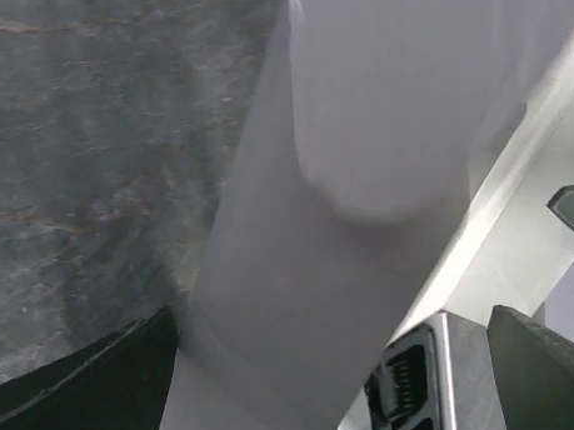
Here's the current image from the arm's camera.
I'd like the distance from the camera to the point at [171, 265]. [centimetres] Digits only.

29.4

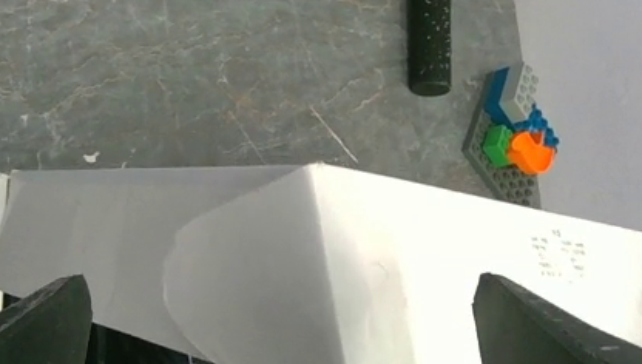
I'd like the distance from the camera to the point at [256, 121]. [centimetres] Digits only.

51.7

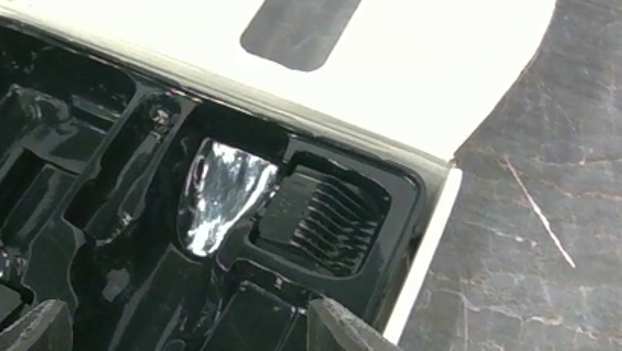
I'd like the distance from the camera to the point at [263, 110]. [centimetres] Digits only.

32.3

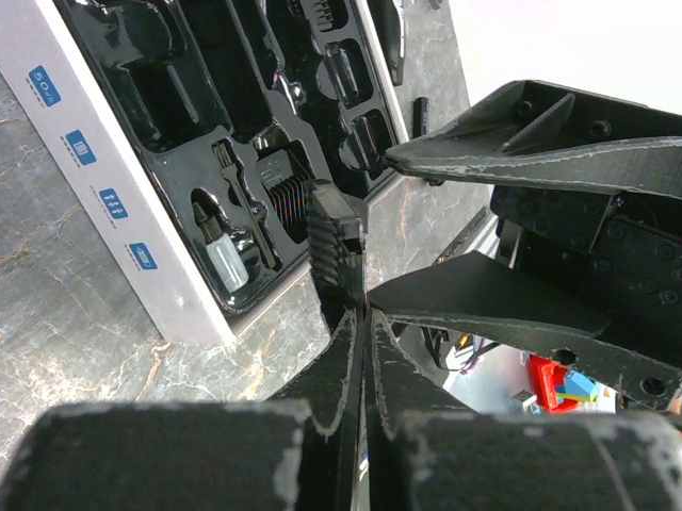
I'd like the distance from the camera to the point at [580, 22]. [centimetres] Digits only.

67.5

